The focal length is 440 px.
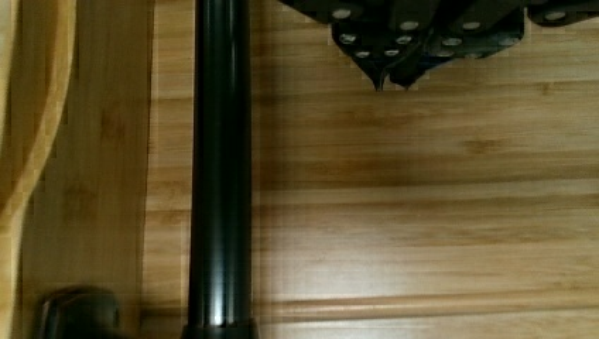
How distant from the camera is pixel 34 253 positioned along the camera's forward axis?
0.431 ft

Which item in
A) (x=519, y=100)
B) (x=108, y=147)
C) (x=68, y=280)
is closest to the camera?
(x=68, y=280)

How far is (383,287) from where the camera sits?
206 mm

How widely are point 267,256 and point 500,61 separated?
6.12 inches

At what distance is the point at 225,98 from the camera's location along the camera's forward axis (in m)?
0.17

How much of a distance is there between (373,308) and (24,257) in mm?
143

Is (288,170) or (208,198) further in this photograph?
(288,170)

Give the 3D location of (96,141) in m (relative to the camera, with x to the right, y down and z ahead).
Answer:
(-0.083, -0.009, 0.173)

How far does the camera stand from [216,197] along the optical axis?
15.9cm

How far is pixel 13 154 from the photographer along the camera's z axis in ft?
0.44

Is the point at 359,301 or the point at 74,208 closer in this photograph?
the point at 74,208

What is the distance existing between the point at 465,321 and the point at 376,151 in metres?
0.09

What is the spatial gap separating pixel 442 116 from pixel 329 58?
0.07 m

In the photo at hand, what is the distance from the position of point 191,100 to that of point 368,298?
13.5 cm

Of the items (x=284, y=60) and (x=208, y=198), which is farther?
(x=284, y=60)

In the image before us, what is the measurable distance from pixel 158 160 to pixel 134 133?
0.81 inches

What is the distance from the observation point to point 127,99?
204 millimetres

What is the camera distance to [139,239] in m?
0.21

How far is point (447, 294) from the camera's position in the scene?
204 mm

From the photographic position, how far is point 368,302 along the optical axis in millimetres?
205

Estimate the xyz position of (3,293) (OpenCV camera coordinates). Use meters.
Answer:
(-0.084, 0.036, 0.121)

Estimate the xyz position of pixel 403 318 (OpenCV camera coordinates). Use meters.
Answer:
(0.045, 0.071, 0.203)

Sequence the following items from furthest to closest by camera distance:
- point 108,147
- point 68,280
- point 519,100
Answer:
point 519,100 > point 108,147 > point 68,280
